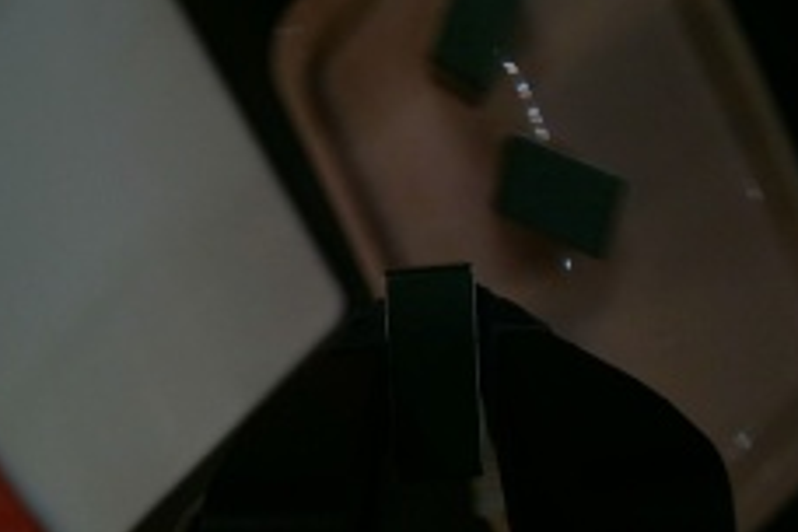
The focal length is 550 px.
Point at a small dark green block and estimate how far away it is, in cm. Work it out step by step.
Pixel: (572, 201)
Edges: (500, 171), (613, 219)
Span in pixels = sqrt((613 - 500)^2 + (219 - 171)^2) = 123 px
Actual span ≈ 3.6 cm
Depth = focal length * actual span / span in pixels = 550 * 3.6 / 123 = 16.1 cm
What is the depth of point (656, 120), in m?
0.204
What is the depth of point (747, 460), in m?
0.208
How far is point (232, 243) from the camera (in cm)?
21.5
